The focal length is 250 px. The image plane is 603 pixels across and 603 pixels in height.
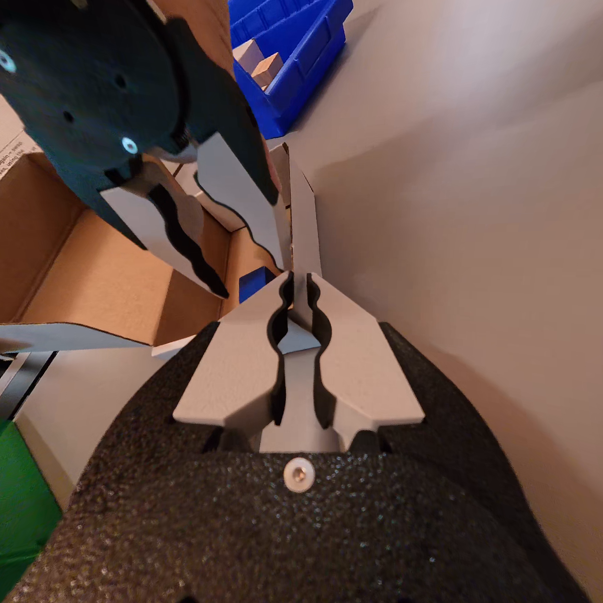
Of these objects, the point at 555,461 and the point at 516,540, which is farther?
the point at 555,461

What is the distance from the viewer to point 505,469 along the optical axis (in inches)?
2.15

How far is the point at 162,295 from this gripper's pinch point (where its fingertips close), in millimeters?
108

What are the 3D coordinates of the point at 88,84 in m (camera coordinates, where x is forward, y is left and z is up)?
(0.096, 0.081, 0.082)

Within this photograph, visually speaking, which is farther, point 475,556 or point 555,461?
point 555,461

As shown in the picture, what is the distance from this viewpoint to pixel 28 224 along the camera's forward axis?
195 mm

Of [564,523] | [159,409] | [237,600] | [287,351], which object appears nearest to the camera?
[237,600]

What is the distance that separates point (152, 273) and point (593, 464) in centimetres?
25.9

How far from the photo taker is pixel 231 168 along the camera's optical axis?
0.395 feet

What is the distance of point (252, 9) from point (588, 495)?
0.634 metres

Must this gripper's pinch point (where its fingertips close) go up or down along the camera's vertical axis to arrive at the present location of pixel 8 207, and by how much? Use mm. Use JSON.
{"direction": "up", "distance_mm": 54}

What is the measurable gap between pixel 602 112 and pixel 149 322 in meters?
0.307

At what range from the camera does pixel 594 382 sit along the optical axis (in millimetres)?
101

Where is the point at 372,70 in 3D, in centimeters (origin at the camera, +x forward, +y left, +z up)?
(29.3, -8.2, 26.8)

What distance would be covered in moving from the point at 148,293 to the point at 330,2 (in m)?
0.408

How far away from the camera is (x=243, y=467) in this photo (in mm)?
51

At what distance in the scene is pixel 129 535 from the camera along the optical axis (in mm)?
42

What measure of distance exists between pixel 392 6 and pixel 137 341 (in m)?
0.513

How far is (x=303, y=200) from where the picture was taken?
196 millimetres

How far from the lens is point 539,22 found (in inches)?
7.83

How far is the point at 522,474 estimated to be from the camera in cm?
10.0

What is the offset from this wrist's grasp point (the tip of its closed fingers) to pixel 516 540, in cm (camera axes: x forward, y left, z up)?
(-10.8, -3.8, -5.7)

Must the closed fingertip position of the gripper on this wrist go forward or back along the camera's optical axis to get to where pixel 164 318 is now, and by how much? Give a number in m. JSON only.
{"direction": "forward", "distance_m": 0.027}

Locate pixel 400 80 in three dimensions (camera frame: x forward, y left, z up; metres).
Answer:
(0.257, -0.101, 0.225)

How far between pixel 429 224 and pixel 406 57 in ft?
0.764

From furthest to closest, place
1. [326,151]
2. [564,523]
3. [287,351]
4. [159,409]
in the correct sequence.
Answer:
[326,151] > [287,351] > [564,523] > [159,409]

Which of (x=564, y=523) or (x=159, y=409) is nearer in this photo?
(x=159, y=409)
